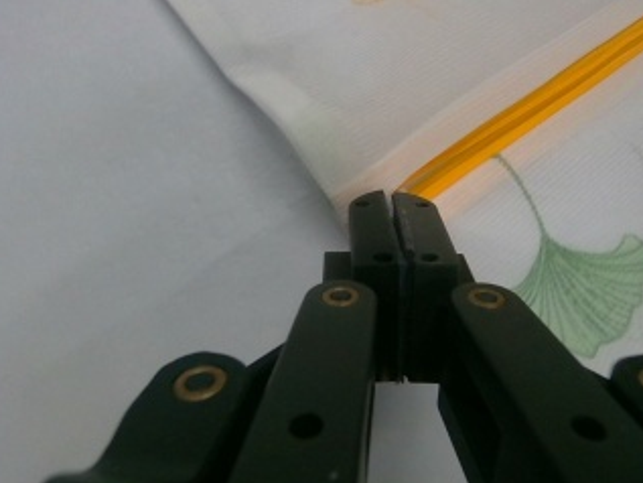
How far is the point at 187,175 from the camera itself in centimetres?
13.7

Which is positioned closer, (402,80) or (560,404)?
(560,404)

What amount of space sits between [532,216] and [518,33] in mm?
69

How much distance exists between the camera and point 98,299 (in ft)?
0.410

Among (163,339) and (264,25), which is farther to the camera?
(264,25)

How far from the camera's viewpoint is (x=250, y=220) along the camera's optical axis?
136 millimetres

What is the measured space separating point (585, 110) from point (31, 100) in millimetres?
177

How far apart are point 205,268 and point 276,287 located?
21mm

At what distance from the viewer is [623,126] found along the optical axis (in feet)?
0.481

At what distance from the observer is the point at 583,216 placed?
0.451 ft

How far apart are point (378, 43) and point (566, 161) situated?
0.076 meters

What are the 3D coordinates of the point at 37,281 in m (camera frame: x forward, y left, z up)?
(0.124, 0.076, -0.011)

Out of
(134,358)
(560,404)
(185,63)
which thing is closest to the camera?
(560,404)

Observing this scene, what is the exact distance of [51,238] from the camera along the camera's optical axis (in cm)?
12.7

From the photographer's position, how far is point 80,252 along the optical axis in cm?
12.7

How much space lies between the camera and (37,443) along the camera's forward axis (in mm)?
114

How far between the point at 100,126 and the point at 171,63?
29 mm

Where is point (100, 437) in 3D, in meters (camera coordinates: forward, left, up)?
(0.116, 0.056, -0.050)

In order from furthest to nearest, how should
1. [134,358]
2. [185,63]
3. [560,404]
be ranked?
[185,63]
[134,358]
[560,404]

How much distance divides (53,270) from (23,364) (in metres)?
0.025

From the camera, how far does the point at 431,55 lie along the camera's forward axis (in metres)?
0.150

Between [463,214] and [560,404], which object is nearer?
[560,404]

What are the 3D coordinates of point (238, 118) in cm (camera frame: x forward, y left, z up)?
(14.2, 2.6, 3.9)
